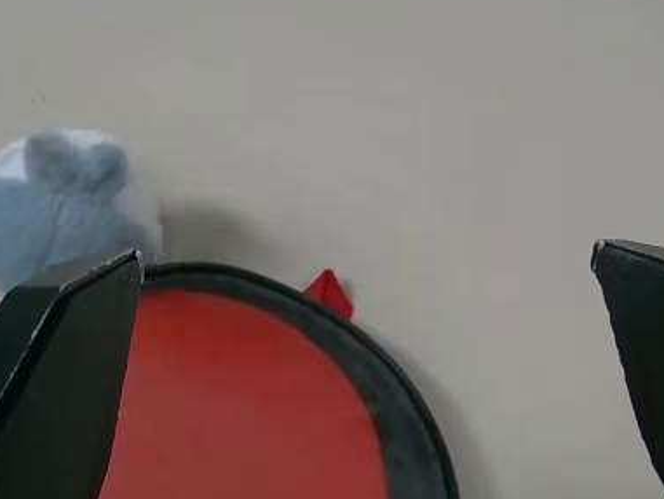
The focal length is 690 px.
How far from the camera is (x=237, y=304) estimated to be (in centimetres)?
25.6

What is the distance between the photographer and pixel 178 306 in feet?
0.840

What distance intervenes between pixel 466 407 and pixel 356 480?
0.054m

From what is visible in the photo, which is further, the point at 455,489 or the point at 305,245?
the point at 305,245

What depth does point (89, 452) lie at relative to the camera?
0.262 ft

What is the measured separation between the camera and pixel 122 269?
9.4 centimetres

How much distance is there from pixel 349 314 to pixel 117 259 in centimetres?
18.0

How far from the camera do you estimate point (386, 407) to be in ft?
0.751

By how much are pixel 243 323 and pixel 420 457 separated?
77 millimetres

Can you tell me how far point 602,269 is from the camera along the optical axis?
10.3 cm

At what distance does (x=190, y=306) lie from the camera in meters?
0.256

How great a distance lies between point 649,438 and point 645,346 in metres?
0.012

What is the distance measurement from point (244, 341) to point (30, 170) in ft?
0.308

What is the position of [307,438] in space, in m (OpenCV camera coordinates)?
(-0.008, 0.059, 0.223)

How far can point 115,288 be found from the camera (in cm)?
9.1

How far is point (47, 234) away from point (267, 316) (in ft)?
0.269

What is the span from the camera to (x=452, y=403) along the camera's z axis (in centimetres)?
24.8

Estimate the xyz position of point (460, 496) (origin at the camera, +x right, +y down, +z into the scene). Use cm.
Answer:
(4.0, 7.8, 22.6)

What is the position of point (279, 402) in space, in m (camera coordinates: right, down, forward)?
(-0.017, 0.050, 0.231)
